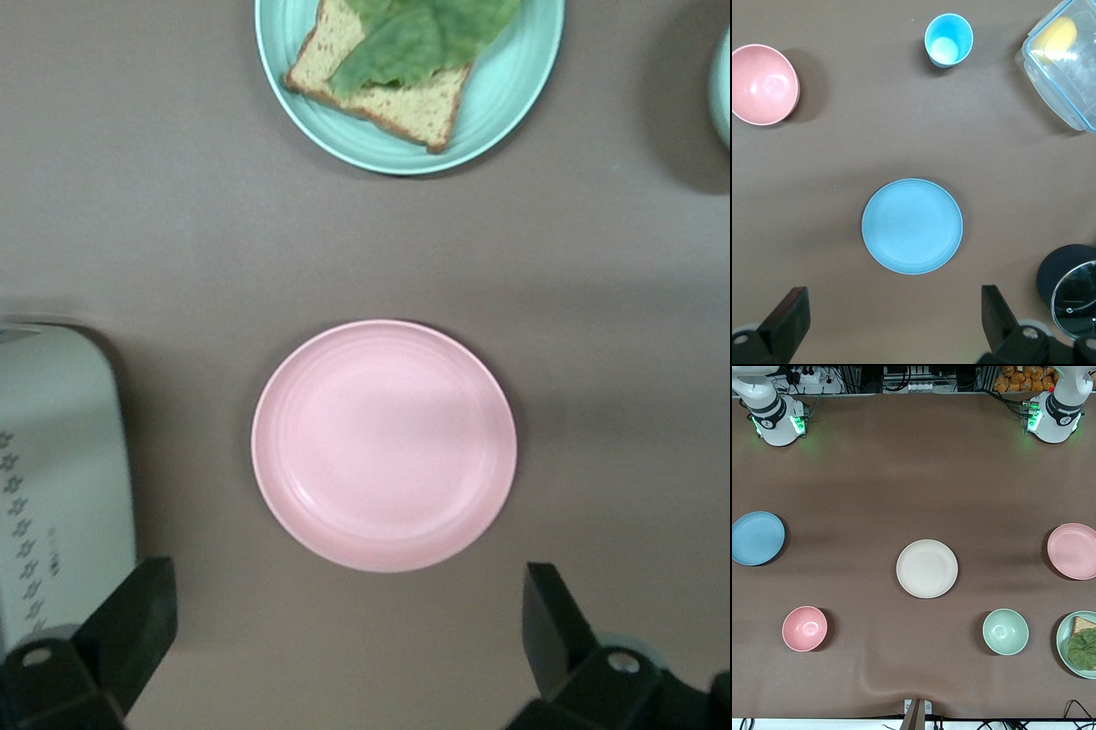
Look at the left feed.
To line the gripper up with the pink plate near column 383, row 446, it needs to move 7 millimetres to the right.
